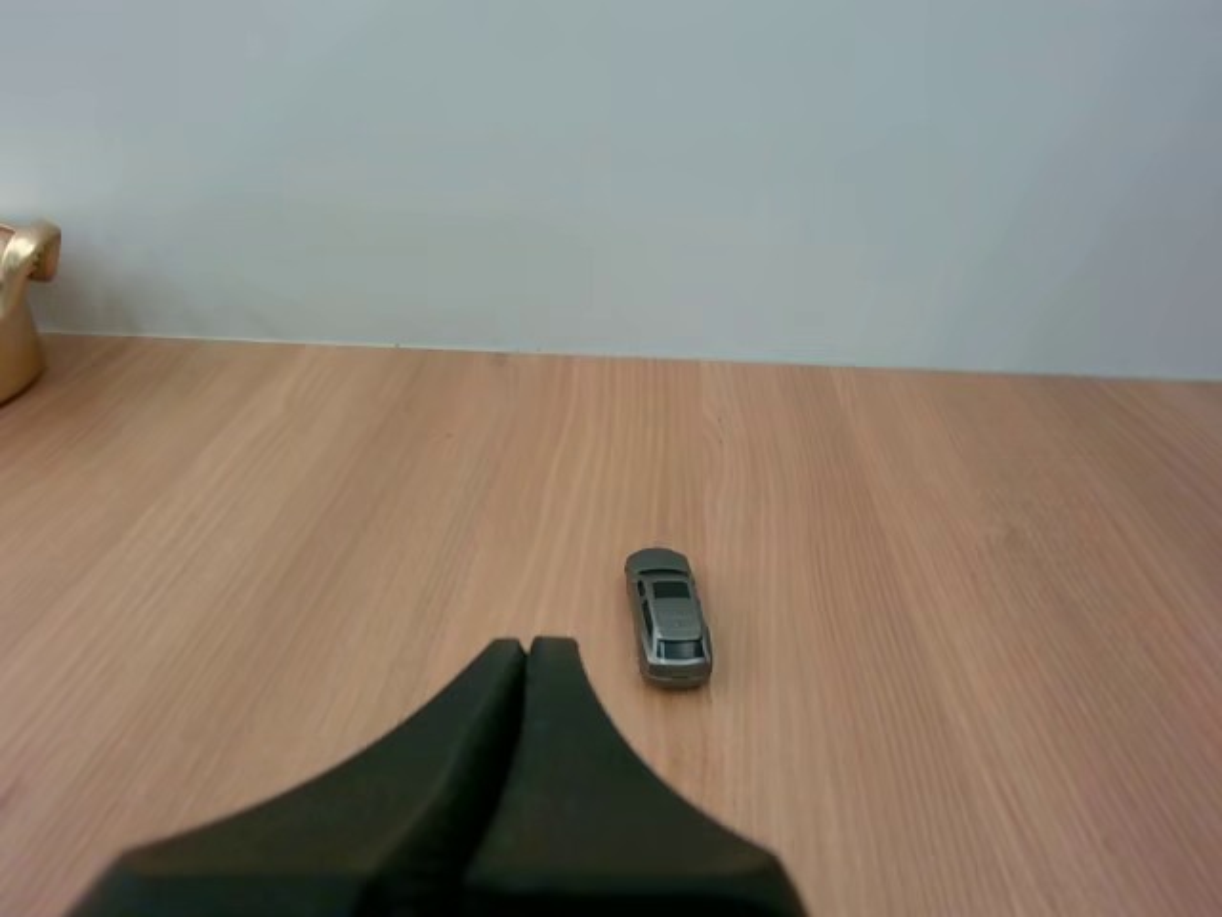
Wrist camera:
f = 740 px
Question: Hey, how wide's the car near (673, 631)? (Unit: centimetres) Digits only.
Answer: 2.4

